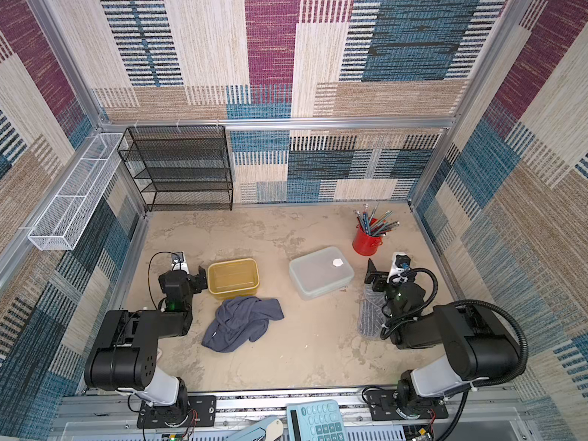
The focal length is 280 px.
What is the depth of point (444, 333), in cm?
51.3
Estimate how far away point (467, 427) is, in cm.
72.0
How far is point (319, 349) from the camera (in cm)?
85.6
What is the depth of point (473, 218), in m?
0.92
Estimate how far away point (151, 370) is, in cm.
48.0
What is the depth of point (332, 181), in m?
1.20
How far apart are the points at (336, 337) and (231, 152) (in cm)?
74.6
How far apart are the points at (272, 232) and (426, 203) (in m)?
0.66
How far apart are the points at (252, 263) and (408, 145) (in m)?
0.73
